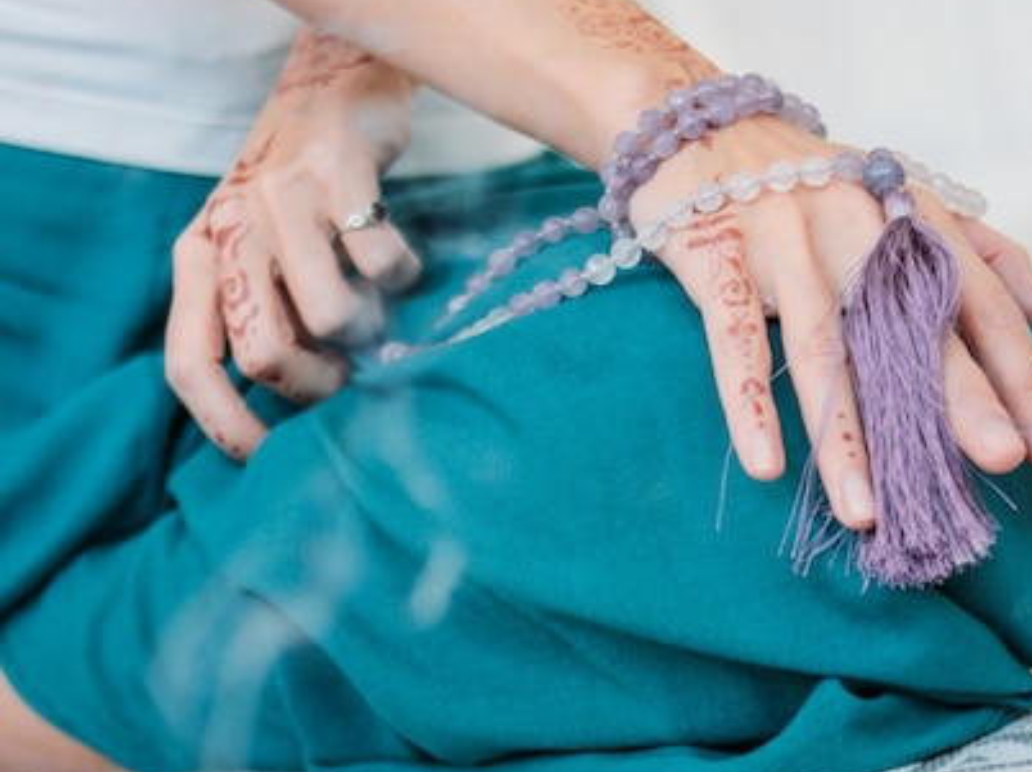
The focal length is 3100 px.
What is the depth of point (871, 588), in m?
0.800
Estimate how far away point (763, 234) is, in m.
0.800
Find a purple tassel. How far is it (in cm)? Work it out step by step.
Pixel: (907, 398)
Edges: (886, 152), (922, 583)
Size in pixels = sqrt((922 - 886)**2 + (583 - 152)**2) = 433 px
Physical size ~ 10.9 cm
Distance = focal length * physical size / size in pixels = 3100 * 10.9 / 433 = 78.0 cm
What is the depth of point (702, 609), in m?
0.810
